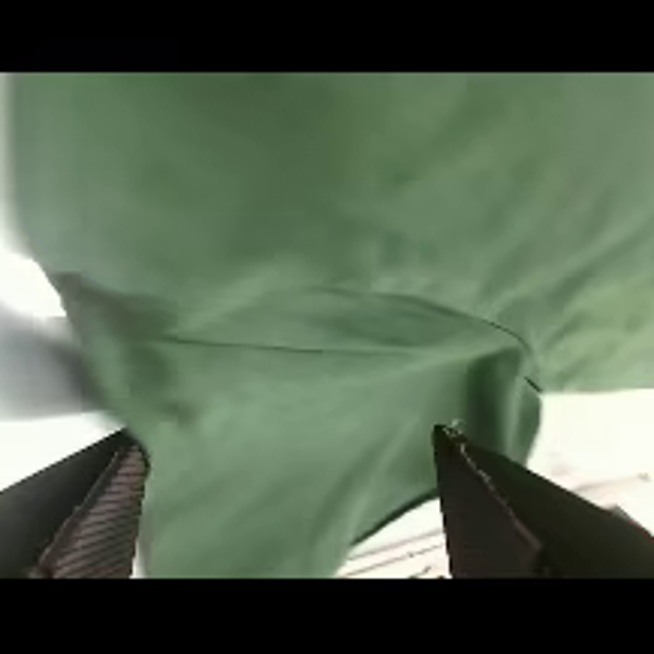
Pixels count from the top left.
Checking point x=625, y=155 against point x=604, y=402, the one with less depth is point x=625, y=155.
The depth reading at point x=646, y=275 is 30.8 centimeters.
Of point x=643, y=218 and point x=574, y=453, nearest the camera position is point x=643, y=218.
